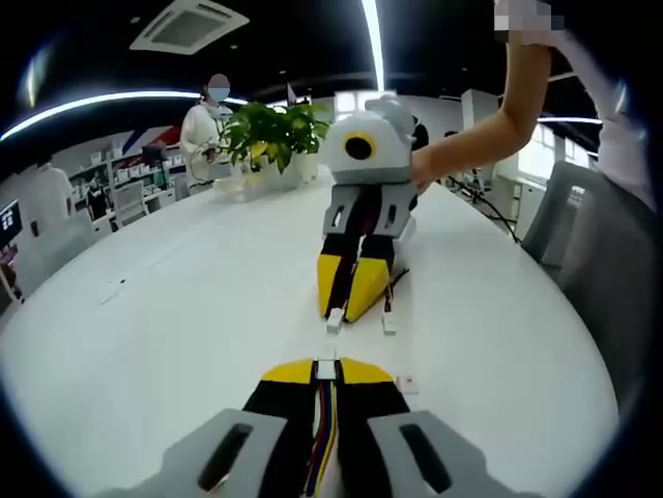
Prompt: Distance, the surface at x=482, y=248 to the surface at x=297, y=305? Report lengths in inches.
Response: Around 10.3 inches.

Prompt: Is the surface at x=374, y=119 at a shallower depth than the surface at x=377, y=80? Answer yes or no.
Response: yes

Prompt: I'd like to know which is nearer the camera: the surface at x=482, y=248 or the surface at x=297, y=305.
Response: The closer one is the surface at x=297, y=305.

Prompt: Let me know the depth of the surface at x=199, y=310. Report lengths in inches.
Response: About 7.0 inches from the camera.

Prompt: Distance of the surface at x=507, y=296 from camera < 11 inches? Answer yes or no.
Response: yes

Prompt: what's the real distance the surface at x=377, y=80 to the surface at x=357, y=98
Report lengths in inches.
Response: It comes to 29.0 inches.

